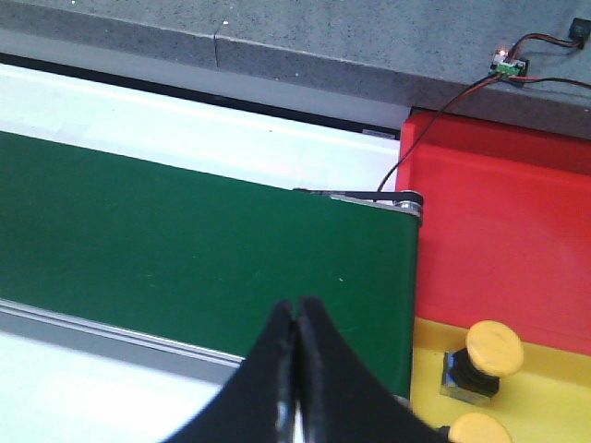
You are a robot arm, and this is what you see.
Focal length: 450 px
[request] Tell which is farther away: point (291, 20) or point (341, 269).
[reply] point (291, 20)
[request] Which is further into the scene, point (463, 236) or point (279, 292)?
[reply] point (463, 236)
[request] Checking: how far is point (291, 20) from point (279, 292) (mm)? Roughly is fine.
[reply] 319
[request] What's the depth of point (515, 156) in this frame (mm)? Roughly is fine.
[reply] 514
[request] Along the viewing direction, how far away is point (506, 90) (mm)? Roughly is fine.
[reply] 447
